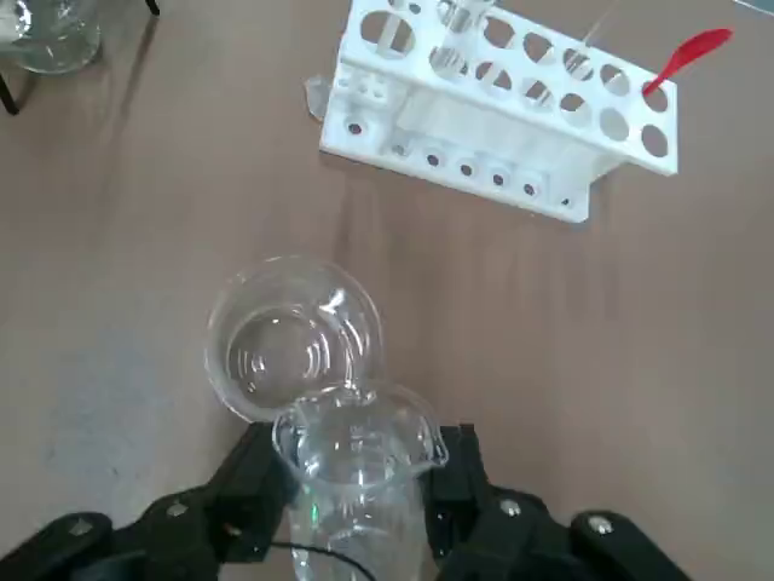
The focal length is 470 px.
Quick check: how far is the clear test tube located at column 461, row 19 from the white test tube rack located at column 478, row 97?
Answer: 4.9 cm.
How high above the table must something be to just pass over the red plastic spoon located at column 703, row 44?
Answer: 14.1 cm.
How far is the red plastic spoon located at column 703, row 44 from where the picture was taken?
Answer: 27.3 cm.
